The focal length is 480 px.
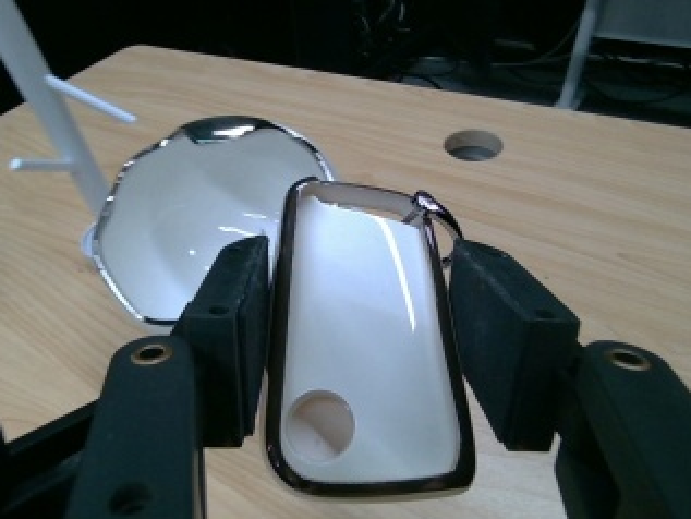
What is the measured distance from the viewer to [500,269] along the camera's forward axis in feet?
0.300

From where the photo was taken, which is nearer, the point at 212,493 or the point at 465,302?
the point at 465,302

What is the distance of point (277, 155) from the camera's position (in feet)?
0.872

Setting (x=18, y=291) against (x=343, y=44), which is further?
(x=343, y=44)

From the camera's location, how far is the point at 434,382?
0.094 m

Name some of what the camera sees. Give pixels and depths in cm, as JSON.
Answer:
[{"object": "case", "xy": [367, 347], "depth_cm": 9.8}]

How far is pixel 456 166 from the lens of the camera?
39.6 centimetres

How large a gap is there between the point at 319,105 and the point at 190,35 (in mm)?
1035

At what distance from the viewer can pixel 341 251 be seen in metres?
0.121

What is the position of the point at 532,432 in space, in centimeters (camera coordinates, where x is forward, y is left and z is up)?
(8.1, -3.1, -2.9)

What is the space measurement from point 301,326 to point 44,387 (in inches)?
10.37

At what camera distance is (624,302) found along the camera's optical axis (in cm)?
28.9

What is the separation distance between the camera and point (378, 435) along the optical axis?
89 mm

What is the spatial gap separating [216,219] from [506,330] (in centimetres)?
24.8

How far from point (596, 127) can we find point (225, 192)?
321 millimetres

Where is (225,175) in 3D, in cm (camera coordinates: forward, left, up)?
(29.5, 7.6, 5.3)

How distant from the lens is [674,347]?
0.266 meters

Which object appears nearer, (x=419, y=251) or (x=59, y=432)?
(x=59, y=432)
